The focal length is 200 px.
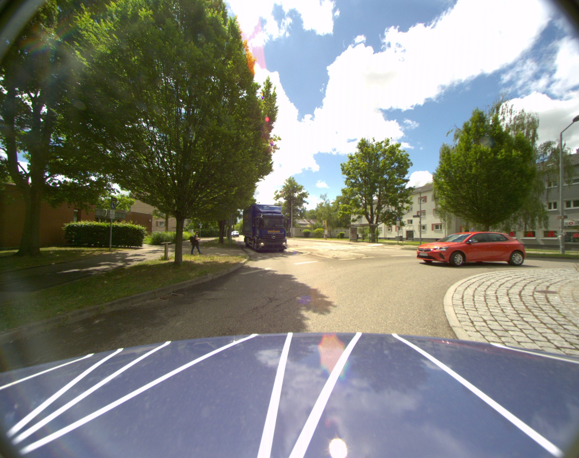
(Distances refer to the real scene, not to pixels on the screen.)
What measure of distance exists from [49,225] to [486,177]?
29.5 m

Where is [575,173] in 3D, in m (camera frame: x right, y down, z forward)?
(26.20, -5.31, 18.69)

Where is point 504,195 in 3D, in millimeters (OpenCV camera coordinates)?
(13872, -2316, 13209)

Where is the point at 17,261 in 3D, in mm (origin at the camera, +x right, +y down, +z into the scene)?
(-11785, 1303, 8781)

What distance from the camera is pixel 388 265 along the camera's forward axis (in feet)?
33.0

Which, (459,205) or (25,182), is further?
(459,205)

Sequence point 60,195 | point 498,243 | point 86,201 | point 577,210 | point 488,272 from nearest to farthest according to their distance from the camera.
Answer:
point 488,272 → point 498,243 → point 60,195 → point 86,201 → point 577,210

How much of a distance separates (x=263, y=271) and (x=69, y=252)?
12.6 meters

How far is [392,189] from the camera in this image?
1064 inches

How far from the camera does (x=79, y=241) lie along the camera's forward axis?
46.2ft

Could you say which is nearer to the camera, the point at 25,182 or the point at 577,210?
the point at 25,182

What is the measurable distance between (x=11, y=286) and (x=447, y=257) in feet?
46.9

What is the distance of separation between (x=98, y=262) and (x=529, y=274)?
701 inches

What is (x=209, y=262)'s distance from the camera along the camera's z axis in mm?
10422

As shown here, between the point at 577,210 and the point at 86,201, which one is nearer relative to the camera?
the point at 86,201

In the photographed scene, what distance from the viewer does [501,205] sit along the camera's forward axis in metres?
13.8

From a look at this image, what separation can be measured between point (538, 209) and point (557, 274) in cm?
2068

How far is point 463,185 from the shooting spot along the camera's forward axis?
48.3ft

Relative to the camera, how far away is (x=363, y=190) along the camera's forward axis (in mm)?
30031

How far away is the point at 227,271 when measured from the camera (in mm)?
8180

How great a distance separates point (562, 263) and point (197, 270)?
18533mm

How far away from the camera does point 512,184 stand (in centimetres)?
1462

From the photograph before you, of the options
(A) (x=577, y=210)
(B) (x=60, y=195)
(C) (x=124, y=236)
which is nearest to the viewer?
(B) (x=60, y=195)
